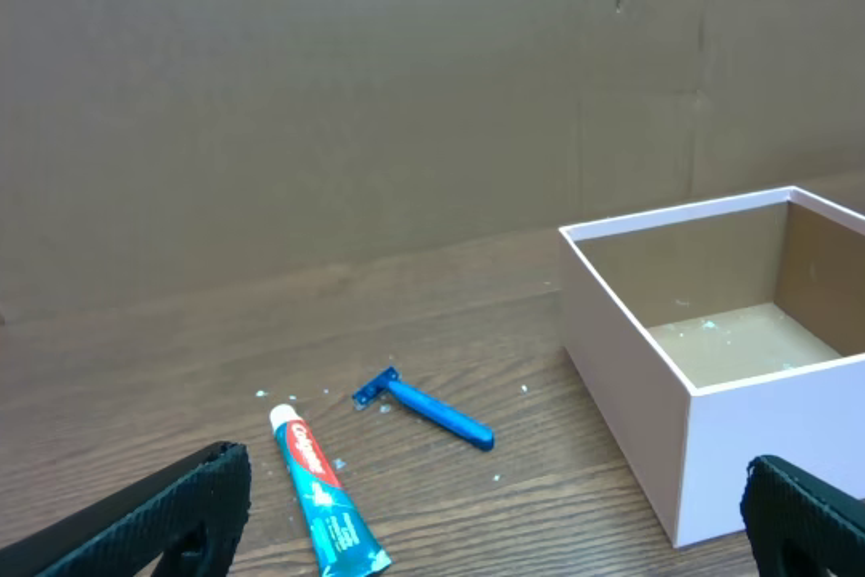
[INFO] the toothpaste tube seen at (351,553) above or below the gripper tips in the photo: below
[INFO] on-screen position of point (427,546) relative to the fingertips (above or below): below
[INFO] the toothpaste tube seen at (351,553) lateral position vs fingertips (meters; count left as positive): 0.07
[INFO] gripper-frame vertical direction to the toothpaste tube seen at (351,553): down
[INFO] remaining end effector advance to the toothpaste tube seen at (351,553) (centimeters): 11
